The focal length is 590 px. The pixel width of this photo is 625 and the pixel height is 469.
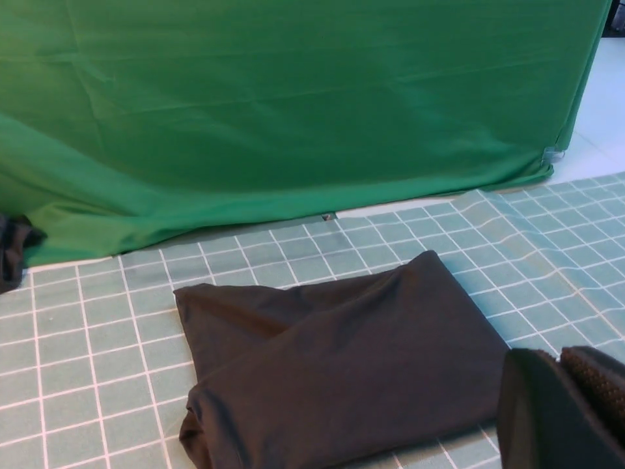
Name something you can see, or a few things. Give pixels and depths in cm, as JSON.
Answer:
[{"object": "shirt", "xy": [331, 365], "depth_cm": 57.0}]

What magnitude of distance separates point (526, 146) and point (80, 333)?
714mm

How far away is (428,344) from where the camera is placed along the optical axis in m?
0.622

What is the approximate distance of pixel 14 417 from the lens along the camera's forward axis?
0.535 meters

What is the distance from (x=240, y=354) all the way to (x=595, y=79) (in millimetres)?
1254

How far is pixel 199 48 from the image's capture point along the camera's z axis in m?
0.674

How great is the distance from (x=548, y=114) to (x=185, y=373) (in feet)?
2.234

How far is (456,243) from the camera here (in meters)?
0.817

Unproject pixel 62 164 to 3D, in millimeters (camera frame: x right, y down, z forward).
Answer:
(-288, -81, 689)

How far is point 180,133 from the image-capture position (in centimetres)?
72.4

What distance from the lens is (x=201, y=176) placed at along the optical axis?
2.518 feet

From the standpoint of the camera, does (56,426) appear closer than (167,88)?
Yes

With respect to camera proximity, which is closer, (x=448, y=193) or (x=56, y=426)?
(x=56, y=426)

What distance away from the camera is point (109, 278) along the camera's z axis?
68.8 cm

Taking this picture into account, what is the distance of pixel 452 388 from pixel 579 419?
518mm

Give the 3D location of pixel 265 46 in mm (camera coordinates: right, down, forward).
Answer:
(-55, -221, 698)

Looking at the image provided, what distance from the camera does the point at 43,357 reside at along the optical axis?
59.1 centimetres

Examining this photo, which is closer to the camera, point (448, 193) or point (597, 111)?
point (448, 193)
